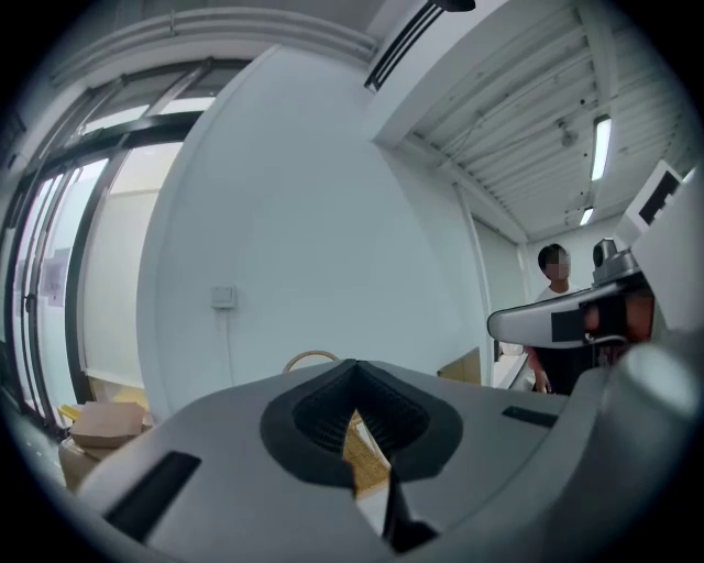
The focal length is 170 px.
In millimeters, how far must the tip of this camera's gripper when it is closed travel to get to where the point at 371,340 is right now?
683

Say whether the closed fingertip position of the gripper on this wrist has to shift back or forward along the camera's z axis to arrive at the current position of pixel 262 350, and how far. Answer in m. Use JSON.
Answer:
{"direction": "forward", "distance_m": 0.429}

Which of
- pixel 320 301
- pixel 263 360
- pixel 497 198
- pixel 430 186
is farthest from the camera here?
pixel 497 198

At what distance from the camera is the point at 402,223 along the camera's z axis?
39.61 inches

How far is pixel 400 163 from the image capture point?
118.1 cm

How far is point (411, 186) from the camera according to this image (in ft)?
3.840

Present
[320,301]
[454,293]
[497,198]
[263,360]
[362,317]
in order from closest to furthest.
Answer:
1. [263,360]
2. [320,301]
3. [362,317]
4. [454,293]
5. [497,198]

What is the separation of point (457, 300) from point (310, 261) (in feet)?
3.582

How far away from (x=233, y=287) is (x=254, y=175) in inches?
20.64

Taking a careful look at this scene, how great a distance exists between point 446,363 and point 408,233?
90.2 centimetres

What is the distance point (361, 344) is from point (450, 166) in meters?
1.974

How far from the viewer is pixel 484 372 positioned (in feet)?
3.899

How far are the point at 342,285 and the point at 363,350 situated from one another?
12.29 inches

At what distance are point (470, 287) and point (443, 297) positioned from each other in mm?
467

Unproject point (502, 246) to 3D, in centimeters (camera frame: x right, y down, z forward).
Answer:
(302.6, -66.2, 270.2)

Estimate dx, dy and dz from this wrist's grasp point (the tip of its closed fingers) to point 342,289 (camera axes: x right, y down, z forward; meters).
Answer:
(-0.060, -0.006, 0.624)

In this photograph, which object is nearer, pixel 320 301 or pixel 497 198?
pixel 320 301

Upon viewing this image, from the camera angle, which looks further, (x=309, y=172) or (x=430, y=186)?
(x=430, y=186)

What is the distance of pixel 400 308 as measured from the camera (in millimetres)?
865

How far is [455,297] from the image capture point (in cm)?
114.1

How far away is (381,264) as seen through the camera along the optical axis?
2.826ft

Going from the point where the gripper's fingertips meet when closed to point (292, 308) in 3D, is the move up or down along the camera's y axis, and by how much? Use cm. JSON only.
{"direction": "down", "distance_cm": 6.2}

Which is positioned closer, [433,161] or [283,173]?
[283,173]

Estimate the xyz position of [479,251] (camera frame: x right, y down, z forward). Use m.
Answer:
(1.303, -0.292, 1.484)

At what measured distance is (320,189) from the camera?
0.777 m

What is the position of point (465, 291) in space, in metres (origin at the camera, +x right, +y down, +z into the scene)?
(0.932, 0.108, 1.234)

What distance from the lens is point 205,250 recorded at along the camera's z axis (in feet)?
1.638
